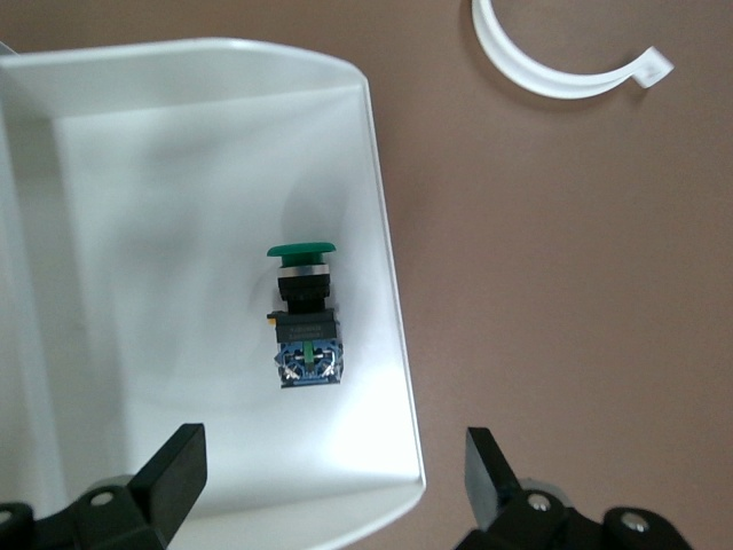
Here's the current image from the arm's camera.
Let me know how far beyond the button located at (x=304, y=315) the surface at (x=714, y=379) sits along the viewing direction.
11.6 cm

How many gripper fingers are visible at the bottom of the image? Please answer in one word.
Two

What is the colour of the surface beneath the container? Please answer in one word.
Brown

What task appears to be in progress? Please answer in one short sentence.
The gripper appears to be picking up or placing a push-button switch in a white container.

